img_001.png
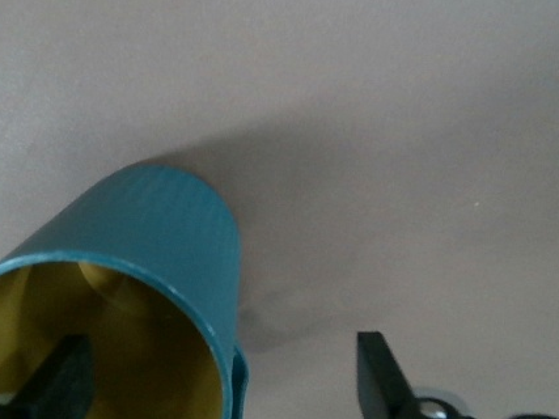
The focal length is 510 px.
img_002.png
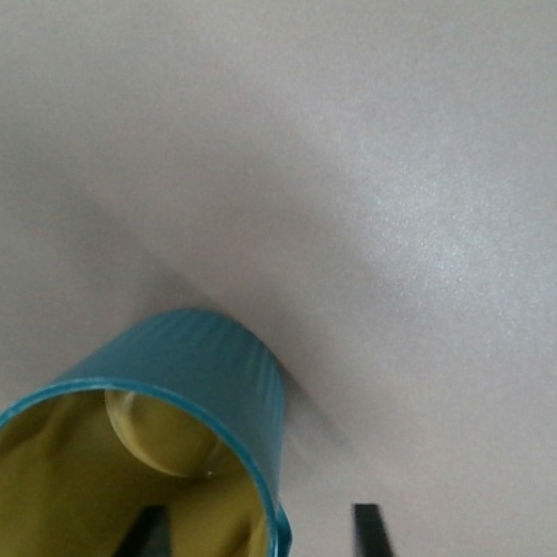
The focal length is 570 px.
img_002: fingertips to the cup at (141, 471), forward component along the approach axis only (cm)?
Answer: About 5.9 cm.
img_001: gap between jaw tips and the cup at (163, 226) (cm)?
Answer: About 4.5 cm.
